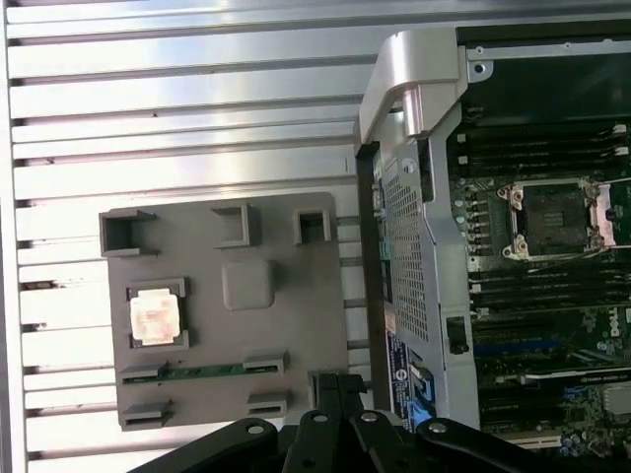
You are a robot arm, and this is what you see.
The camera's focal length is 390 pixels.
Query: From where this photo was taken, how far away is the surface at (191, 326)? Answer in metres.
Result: 0.365 m.
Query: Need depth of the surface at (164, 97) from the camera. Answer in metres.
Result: 0.381 m.
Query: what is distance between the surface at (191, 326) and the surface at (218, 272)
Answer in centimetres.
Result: 5.6 cm.
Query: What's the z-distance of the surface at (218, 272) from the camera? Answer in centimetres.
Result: 36.7 cm.
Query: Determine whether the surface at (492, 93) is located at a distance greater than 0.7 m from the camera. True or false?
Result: False.
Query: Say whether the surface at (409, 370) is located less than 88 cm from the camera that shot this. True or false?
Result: True.
